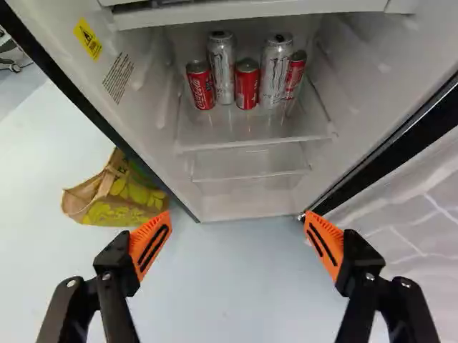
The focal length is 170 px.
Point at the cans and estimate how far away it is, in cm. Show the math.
Position in the image: (247, 88)
Edge pixels: (235, 83), (258, 83)
Size in the image = 258 - 235 = 23 px
Physical size: about 5.4 cm
Distance = focal length * physical size / size in the image = 170 * 5.4 / 23 = 39.9 cm
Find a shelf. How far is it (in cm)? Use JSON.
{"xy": [250, 130], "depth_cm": 59.1}
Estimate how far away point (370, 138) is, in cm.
31.2
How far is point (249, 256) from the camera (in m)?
0.654
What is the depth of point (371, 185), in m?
0.341
